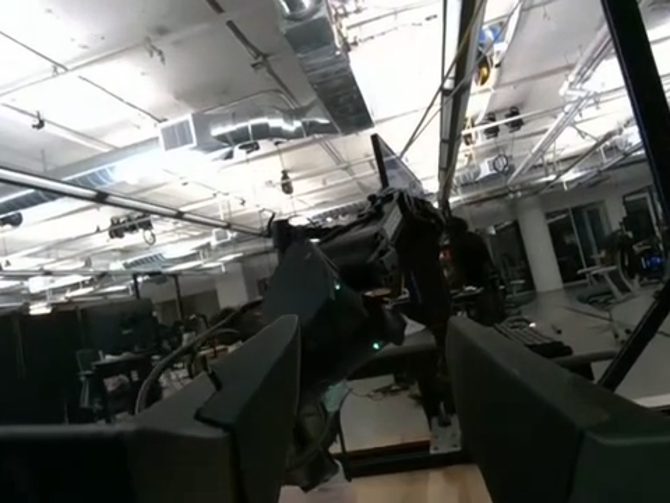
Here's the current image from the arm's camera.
The surface at column 164, row 85 — depth? Don't use digits.
=> three hundred thirty-three centimetres
i need the depth for the surface at column 279, row 447
Don't use digits.
=> eight centimetres
I'd like to know the distance between the surface at column 164, row 85 and the surface at column 169, row 263. Don't use digits.
=> two hundred twenty-seven centimetres
